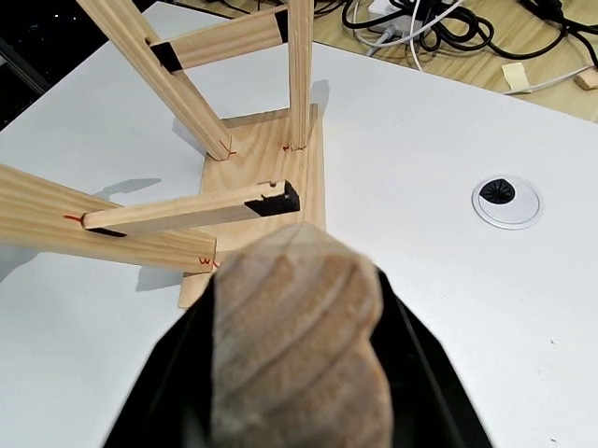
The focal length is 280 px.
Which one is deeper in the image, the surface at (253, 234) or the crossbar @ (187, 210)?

the surface at (253, 234)

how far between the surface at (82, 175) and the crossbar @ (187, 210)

0.388 m

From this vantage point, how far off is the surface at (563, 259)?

0.234 m

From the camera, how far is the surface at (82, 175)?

0.413 m

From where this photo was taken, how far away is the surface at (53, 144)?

0.462 m

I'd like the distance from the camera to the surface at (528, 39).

0.352 m

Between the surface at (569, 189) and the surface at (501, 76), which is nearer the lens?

the surface at (569, 189)

